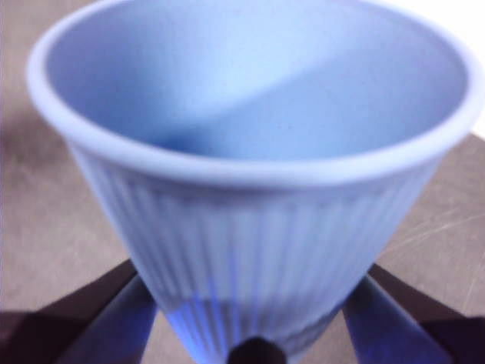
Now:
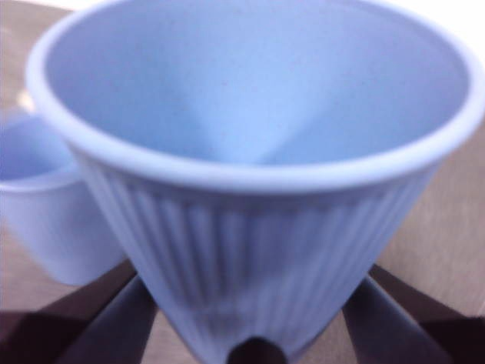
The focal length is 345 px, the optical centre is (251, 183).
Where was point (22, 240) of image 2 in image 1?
hidden
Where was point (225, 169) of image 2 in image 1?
moved
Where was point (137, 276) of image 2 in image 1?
on the gripper
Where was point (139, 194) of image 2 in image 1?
on the gripper
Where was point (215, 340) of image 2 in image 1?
moved
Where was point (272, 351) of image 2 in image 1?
on the gripper
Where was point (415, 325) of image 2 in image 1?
on the gripper
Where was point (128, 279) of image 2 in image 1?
on the gripper
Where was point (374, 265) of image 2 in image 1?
on the gripper
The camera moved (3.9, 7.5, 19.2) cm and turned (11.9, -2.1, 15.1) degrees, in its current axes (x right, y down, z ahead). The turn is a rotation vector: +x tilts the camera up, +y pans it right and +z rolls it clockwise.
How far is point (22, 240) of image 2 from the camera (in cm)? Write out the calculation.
Same point in image 1: hidden, so can't triangulate
Depth: about 21.3 cm
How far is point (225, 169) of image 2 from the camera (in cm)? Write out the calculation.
Same point in image 1: it moved, so can't triangulate
Depth: about 4.5 cm
